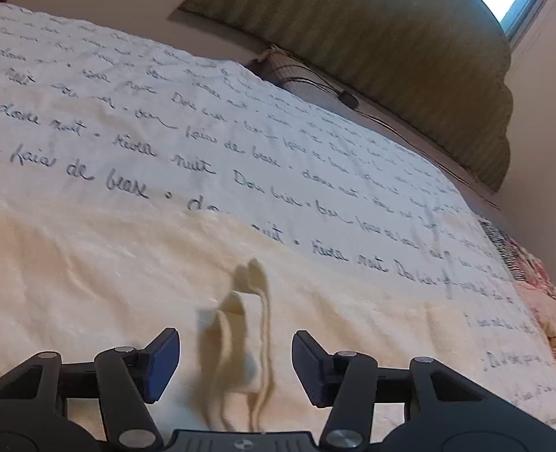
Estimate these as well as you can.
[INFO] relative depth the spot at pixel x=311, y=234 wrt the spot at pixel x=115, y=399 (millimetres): 281
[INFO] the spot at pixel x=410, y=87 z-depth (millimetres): 1458
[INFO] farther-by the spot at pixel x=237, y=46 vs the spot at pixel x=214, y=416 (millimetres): 1098
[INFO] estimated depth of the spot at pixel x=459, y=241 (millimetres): 607
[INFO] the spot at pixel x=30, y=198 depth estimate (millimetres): 193
